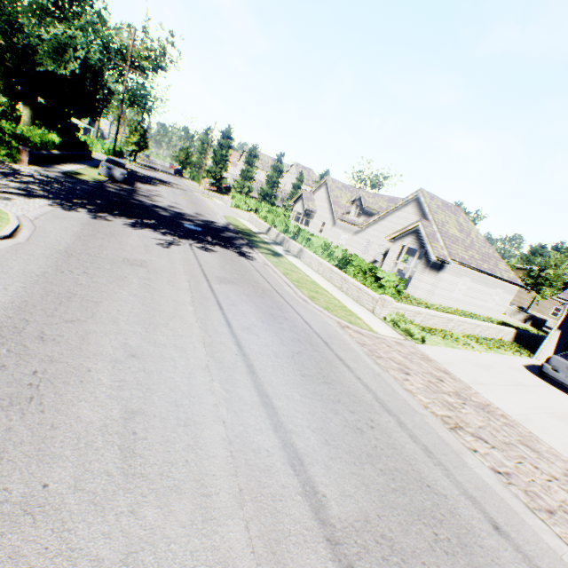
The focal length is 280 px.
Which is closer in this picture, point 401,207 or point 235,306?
point 235,306

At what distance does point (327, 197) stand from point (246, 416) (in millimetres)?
34157

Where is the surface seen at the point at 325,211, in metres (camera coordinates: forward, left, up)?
(35.38, -5.14, 9.01)

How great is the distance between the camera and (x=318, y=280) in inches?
570

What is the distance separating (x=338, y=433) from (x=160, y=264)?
23.9 ft

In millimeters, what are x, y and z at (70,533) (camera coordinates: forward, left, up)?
(2438, 1832, -2144)

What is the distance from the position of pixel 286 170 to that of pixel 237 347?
79222 millimetres

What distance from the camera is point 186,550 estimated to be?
261 centimetres

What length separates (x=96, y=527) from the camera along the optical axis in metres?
2.54

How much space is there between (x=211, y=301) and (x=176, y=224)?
31.1 ft

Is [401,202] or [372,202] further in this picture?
[372,202]

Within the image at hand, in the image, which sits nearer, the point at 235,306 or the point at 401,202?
the point at 235,306

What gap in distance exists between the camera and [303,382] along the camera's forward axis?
5.72 metres

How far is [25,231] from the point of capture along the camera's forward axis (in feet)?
26.1

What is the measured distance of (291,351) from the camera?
679cm

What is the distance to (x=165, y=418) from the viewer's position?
12.6 feet

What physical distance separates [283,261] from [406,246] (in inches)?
460

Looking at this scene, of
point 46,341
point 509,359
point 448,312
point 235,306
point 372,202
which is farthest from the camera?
point 372,202

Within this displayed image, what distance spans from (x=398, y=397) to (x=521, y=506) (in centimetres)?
248

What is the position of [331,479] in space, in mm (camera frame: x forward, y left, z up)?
(3846, -643, -2650)

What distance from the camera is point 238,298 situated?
8.75 m

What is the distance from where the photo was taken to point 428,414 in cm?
625

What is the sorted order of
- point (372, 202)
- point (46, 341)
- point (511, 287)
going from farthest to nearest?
point (372, 202)
point (511, 287)
point (46, 341)
